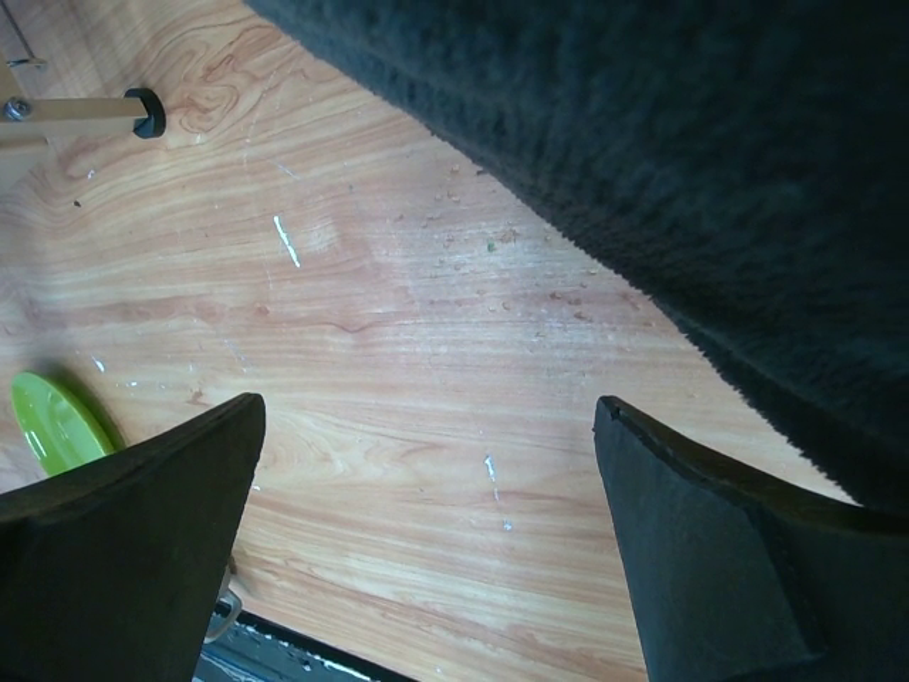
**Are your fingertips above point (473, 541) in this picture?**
yes

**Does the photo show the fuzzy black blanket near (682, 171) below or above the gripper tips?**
above

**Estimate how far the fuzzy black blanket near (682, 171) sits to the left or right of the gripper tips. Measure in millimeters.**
right: 31 millimeters

